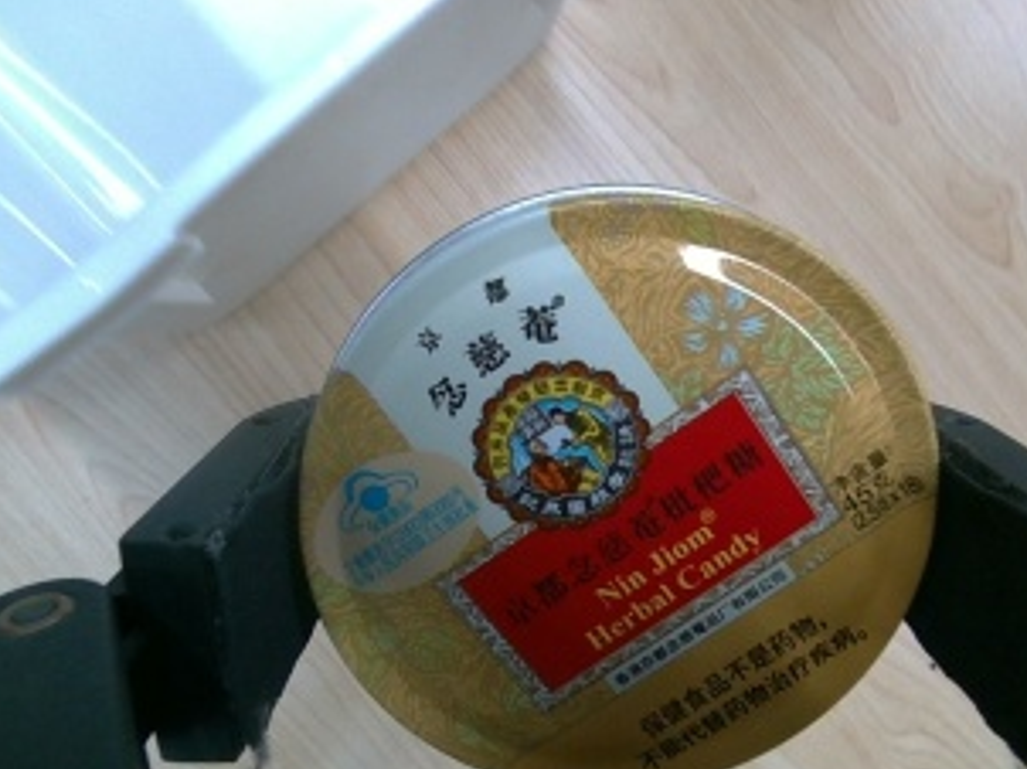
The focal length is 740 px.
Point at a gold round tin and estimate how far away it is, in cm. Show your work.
Position in the image: (617, 508)
Endpoints: (304, 489), (933, 489)
Size in the image = 933 - 304 = 629 px
Actual size ≈ 6.1 cm
Distance = focal length * actual size / size in the image = 740 * 6.1 / 629 = 7.2 cm
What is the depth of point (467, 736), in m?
0.075
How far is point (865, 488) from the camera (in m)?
0.071
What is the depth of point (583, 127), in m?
0.241
